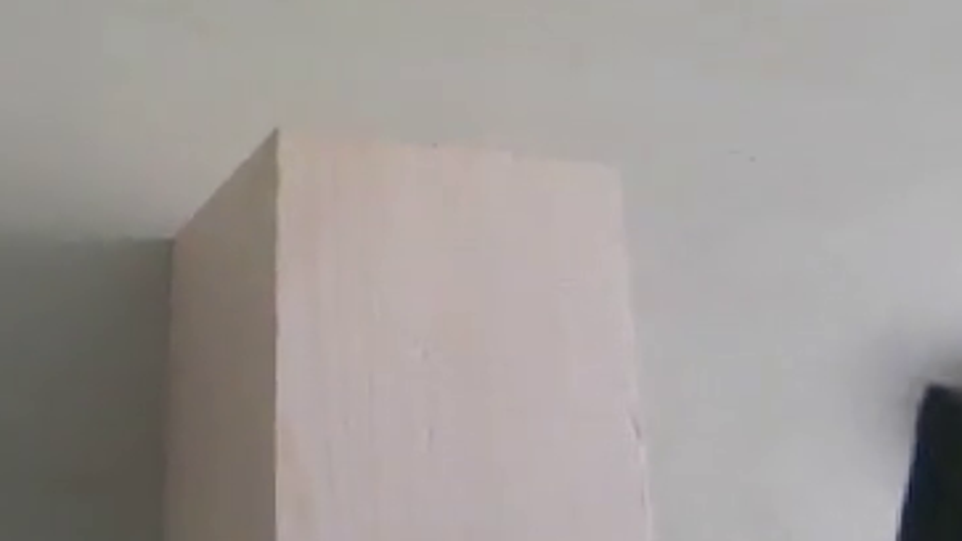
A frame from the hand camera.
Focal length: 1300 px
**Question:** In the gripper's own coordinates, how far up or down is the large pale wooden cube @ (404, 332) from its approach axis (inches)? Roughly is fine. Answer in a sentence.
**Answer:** For the arm to point straight at the large pale wooden cube @ (404, 332), its up/down shift in gripper coordinates is 2in down.

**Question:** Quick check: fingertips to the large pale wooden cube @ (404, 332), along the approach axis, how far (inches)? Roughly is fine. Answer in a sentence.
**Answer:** Depth-wise, along the approach, the large pale wooden cube @ (404, 332) lies in front of the fingers by 5in.

